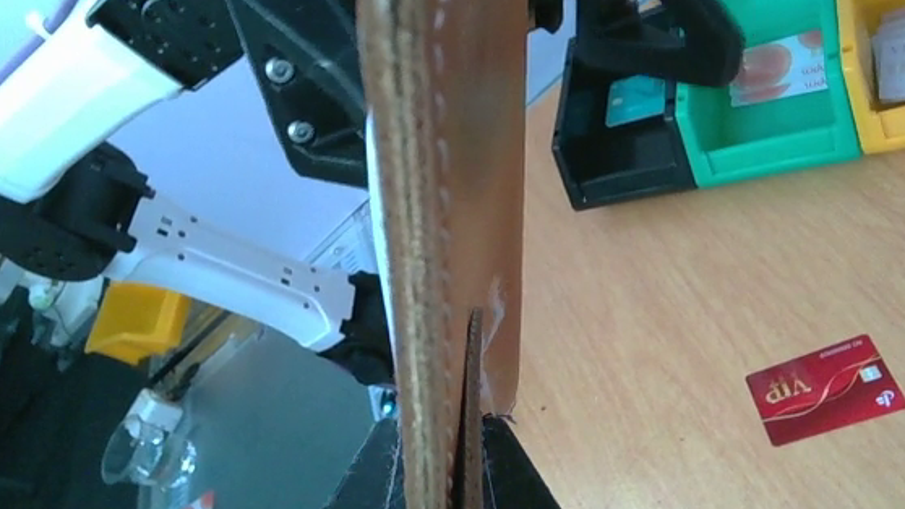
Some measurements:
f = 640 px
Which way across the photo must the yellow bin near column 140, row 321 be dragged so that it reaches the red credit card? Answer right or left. right
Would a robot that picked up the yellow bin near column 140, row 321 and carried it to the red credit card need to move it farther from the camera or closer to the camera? closer
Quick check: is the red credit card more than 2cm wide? yep
